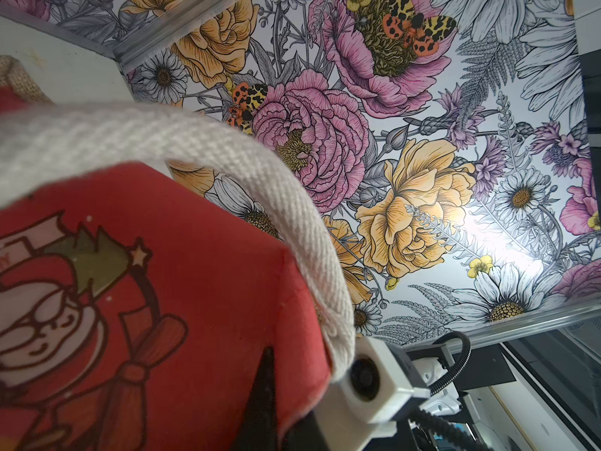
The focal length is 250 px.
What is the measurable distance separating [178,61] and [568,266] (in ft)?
3.81

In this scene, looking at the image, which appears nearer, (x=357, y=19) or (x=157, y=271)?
(x=157, y=271)

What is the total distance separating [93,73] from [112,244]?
22.48 inches

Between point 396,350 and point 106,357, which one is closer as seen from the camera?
point 106,357

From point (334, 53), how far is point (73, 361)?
27.39 inches

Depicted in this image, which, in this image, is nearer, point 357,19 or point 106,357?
point 106,357

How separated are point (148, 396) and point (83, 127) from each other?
0.08 metres

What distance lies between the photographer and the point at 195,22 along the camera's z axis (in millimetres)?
577

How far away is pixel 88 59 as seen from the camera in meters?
0.47

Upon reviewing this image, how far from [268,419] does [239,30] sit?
0.73 m

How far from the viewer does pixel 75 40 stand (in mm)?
465

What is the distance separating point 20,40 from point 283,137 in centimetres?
49.8

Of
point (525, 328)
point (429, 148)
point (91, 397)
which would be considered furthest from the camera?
point (525, 328)

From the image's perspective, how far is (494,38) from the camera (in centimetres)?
59.8

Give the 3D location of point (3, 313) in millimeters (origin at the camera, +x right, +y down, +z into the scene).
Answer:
(-108, 30, 85)

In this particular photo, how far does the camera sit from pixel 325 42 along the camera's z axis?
59.9cm

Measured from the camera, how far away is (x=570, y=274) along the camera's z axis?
0.76m

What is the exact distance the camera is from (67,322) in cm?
8.9

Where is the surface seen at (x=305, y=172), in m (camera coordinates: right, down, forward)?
(0.010, -0.135, 0.688)

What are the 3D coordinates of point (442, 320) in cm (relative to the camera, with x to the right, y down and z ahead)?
(42.8, 26.9, 81.5)

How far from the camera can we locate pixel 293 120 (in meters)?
0.65

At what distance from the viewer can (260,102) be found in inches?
25.07

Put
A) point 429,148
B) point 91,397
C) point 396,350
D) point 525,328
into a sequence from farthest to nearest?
point 525,328 > point 429,148 > point 396,350 > point 91,397
